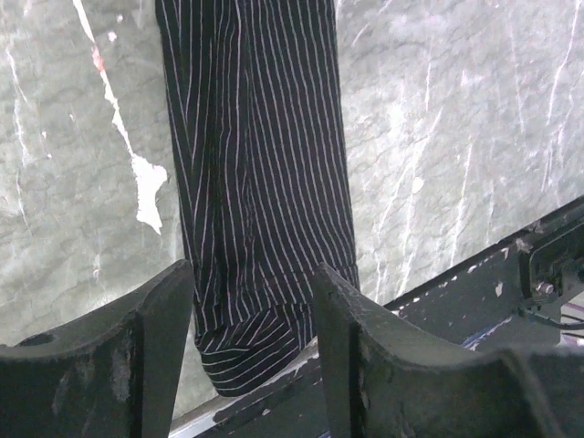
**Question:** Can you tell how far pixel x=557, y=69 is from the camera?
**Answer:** 33.2 cm

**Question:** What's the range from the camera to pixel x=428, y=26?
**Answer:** 25.8 cm

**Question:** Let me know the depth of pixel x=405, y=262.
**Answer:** 28.0 cm

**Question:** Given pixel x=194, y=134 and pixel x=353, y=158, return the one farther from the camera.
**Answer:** Pixel x=353, y=158

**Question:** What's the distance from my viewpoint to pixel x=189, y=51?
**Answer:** 18.3 cm

